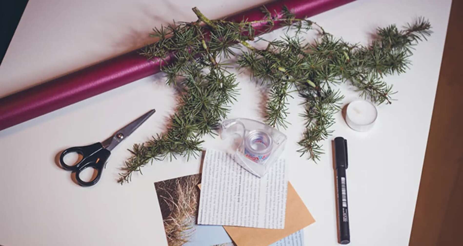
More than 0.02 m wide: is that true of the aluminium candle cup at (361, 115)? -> Yes
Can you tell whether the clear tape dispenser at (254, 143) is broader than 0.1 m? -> No
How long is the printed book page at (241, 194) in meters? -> 0.104
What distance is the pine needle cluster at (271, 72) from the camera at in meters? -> 0.814
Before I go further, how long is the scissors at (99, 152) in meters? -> 0.124
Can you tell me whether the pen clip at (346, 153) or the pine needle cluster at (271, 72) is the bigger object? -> pine needle cluster
